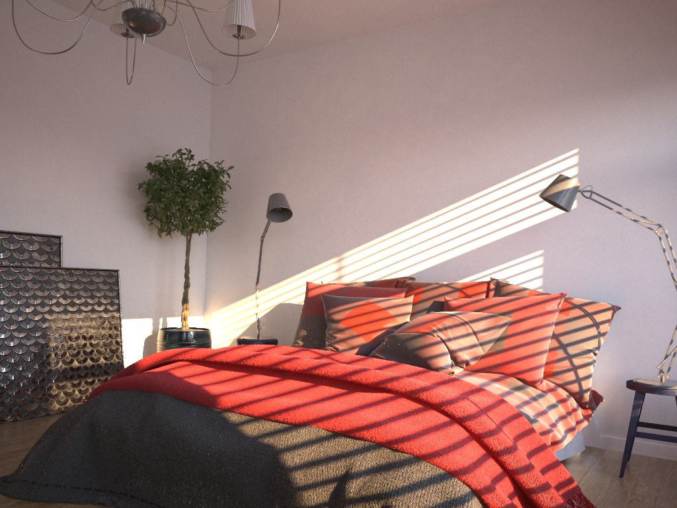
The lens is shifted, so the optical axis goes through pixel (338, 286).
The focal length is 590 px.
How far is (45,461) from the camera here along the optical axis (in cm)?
257

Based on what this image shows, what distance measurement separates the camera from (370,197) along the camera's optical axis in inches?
179

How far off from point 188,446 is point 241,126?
368 cm

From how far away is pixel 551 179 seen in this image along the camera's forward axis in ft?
12.5

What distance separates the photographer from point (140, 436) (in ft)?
7.88

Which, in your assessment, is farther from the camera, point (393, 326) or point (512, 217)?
point (512, 217)

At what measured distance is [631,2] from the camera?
3557 millimetres

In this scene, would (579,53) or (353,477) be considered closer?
(353,477)

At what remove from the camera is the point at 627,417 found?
354cm

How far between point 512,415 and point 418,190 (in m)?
2.39

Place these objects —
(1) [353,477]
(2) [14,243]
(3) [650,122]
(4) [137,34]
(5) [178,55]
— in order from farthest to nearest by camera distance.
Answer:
(5) [178,55]
(2) [14,243]
(3) [650,122]
(4) [137,34]
(1) [353,477]

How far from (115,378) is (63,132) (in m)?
2.23

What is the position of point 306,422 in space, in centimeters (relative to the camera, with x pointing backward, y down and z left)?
(-209, 49, 11)

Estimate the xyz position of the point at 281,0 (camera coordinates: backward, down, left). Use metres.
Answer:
(-4.07, -1.98, 0.40)

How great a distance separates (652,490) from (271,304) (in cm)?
317

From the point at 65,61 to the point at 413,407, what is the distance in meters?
3.77

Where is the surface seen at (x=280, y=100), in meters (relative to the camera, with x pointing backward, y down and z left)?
(-5.04, -1.60, 0.50)

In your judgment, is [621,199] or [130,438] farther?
[621,199]

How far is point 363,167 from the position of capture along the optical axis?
15.0 ft

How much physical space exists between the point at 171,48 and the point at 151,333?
2426 millimetres

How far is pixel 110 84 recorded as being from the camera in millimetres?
4600

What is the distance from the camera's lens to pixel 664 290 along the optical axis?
3.44m

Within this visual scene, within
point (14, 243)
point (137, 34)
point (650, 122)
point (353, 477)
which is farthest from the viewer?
point (14, 243)
